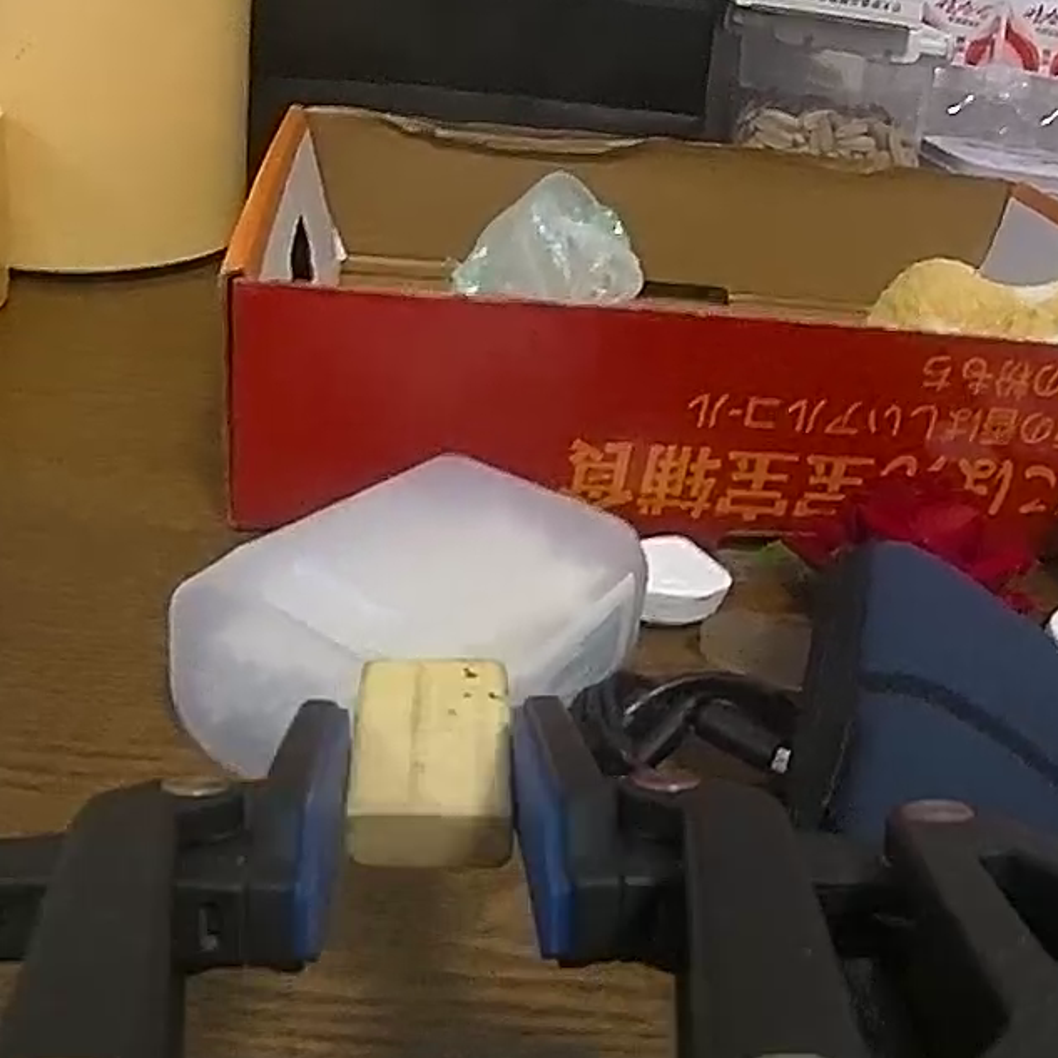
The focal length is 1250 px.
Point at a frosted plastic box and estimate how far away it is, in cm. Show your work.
Pixel: (445, 560)
Edge pixels: (170, 660), (639, 542)
Apparent size = sqrt((639 - 170)**2 + (660 - 542)**2) = 484 px
Real size ~ 10.1 cm
Depth = focal length * real size / apparent size = 1250 * 10.1 / 484 = 26.1 cm
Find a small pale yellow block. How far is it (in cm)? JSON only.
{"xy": [437, 726], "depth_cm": 13.7}
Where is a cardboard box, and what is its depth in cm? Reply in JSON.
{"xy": [734, 401], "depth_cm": 31.7}
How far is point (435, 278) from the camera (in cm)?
53.2
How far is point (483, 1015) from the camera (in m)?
0.19
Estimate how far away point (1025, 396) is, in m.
0.32
